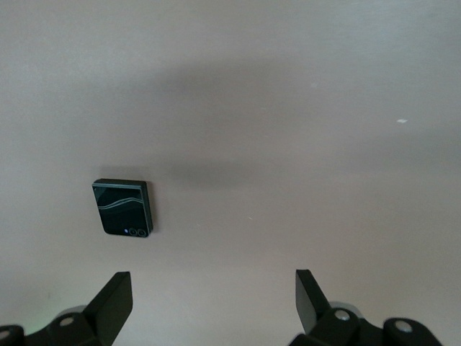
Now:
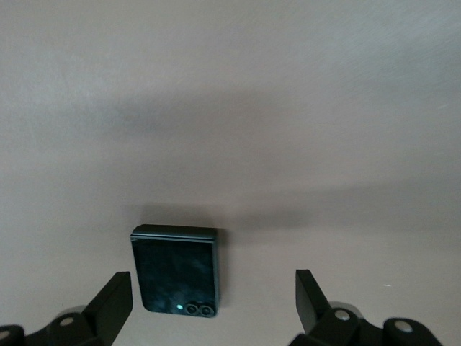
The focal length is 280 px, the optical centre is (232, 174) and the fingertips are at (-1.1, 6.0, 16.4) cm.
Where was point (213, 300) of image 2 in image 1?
[145, 225]
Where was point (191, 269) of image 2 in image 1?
[131, 206]
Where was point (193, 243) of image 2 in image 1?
[131, 189]
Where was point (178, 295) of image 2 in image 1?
[124, 223]
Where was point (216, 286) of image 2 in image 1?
[145, 216]
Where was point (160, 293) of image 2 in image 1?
[114, 221]
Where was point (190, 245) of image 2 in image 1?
[129, 190]
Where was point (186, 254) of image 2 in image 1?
[126, 196]
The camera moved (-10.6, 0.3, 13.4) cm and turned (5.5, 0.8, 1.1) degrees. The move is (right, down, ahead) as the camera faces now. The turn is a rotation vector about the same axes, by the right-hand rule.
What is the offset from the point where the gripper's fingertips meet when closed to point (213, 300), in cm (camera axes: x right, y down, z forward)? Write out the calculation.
In image 1: (145, 225)
Lens distortion: small
With the camera's turn undone = (145, 225) rotated by (-5.5, -0.8, -1.1) degrees = (140, 255)
Disparity in x = 140 - 213 = -73 px
Pixels from centre = 140 - 232 = -92 px
Depth = (focal length * move right - pixels from centre * move ahead) / disparity = (280 * (-10.6) - (-92) * 13.4) / (-73) = (-2968 - (-1232.8)) / (-73) = -1735.2 / (-73) = 23.8 cm
Right of the camera = (x - centre x) * depth / focal length = (213 - 232) * 23.8 / 280 = -1.6 cm
Down from the camera = (y - centre y) * depth / focal length = (300 - 174) * 23.8 / 280 = 10.7 cm
Offset = (right, down, depth) - fingertips = (-1.6, 10.7, 23.8) - (-1.1, 6.0, 16.4) = (-0.5, 4.7, 7.4) cm
Between the fingers? no
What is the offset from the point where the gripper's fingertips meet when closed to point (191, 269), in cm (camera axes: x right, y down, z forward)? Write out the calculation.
In image 1: (131, 206)
Lens distortion: small
With the camera's turn undone = (131, 206) rotated by (-5.5, -0.8, -1.1) degrees = (126, 236)
Disparity in x = 126 - 191 = -65 px
Pixels from centre = 126 - 232 = -106 px
Depth = (focal length * move right - pixels from centre * move ahead) / disparity = (280 * (-10.6) - (-106) * 13.4) / (-65) = (-2968 - (-1420.4)) / (-65) = -1547.6 / (-65) = 23.8 cm
Right of the camera = (x - centre x) * depth / focal length = (191 - 232) * 23.8 / 280 = -3.5 cm
Down from the camera = (y - centre y) * depth / focal length = (269 - 174) * 23.8 / 280 = 8.1 cm
Offset = (right, down, depth) - fingertips = (-3.5, 8.1, 23.8) - (-1.1, 6.0, 16.4) = (-2.4, 2.1, 7.4) cm
Between the fingers? no
